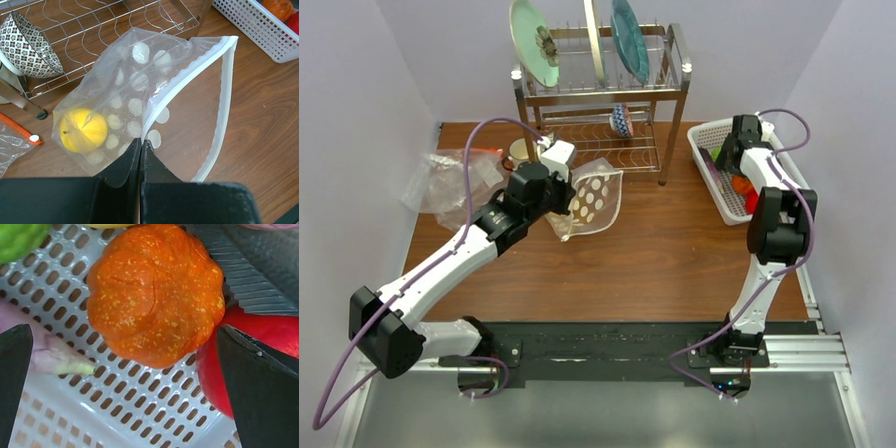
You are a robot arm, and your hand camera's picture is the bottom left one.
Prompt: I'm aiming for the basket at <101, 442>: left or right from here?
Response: Left.

